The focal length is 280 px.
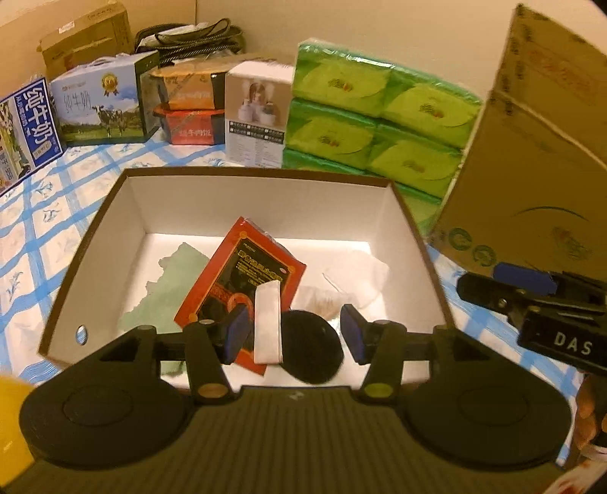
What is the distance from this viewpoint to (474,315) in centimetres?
34.4

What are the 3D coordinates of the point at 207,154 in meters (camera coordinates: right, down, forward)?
(-0.186, -0.180, 0.553)

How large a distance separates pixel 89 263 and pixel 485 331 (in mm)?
502

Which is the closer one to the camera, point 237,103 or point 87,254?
point 87,254

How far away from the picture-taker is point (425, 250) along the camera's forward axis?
0.270 metres

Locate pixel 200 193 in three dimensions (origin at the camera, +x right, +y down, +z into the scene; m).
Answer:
(-0.120, -0.059, 0.339)

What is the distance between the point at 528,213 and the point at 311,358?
13.23 inches

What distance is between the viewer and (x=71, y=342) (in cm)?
18.7

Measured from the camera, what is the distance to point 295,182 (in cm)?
33.7

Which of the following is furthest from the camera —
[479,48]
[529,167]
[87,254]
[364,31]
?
[364,31]

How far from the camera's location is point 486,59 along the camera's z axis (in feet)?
1.838

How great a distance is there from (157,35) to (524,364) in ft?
5.051

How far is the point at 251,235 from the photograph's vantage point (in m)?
0.354

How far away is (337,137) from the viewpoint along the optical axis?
0.397m

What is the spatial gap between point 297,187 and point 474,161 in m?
0.245

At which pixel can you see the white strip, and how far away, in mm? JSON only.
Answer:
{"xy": [268, 323], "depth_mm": 289}

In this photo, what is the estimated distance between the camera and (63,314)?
0.180 meters

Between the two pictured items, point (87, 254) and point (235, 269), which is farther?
point (235, 269)
